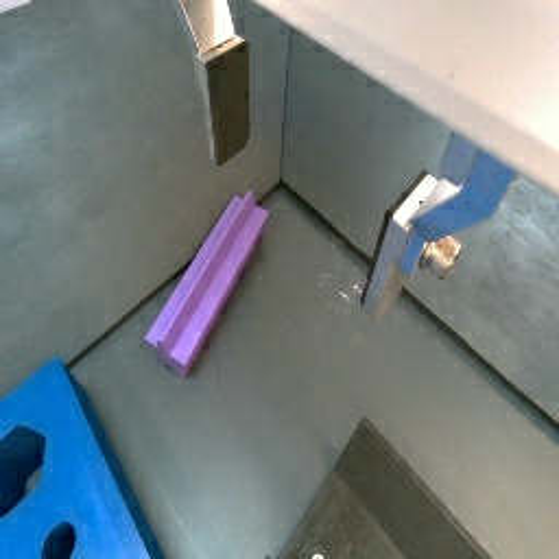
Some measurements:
Could you estimate how far the spot at pixel (387, 101) is from the camera?
Answer:
34.6 centimeters
Could you estimate how far the spot at pixel (66, 405) is from the camera?
Answer:
23.9 centimeters
Could you estimate how far the spot at pixel (352, 114) is from the camera?
Answer:
36.5 centimeters
